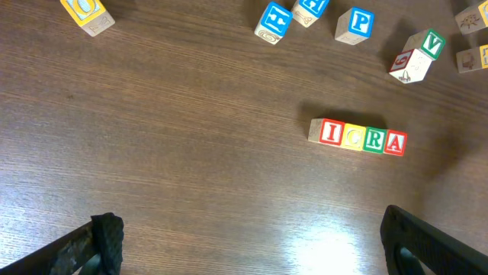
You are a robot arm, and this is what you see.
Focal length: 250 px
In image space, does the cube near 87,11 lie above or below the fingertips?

The cube near 87,11 appears above the fingertips in the 2D image.

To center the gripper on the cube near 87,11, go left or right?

Left, as far as I can tell.

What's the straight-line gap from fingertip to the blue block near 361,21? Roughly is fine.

roughly 0.30 meters

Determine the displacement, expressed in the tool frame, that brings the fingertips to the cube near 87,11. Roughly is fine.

It's 0.15 meters left, 0.08 meters up and 0.20 meters forward.

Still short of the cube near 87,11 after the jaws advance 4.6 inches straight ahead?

yes

